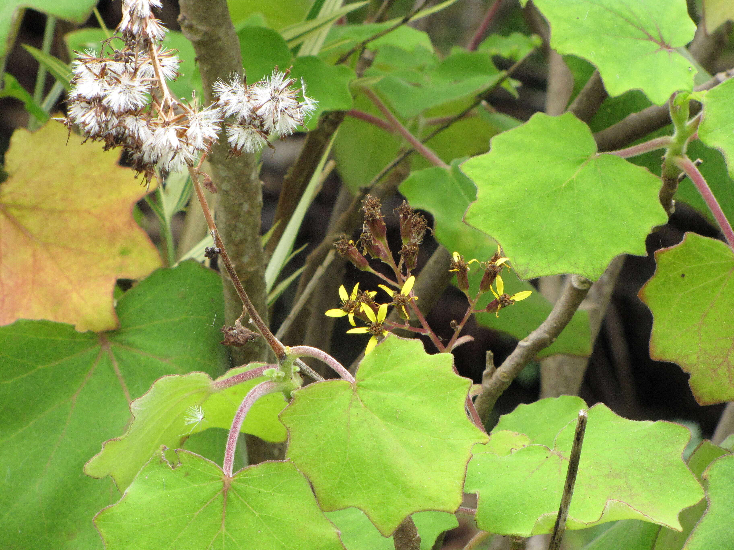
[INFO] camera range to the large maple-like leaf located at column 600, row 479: 0.37m
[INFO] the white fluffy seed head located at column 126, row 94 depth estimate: 0.32m
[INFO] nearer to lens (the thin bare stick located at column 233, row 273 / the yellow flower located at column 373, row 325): The thin bare stick
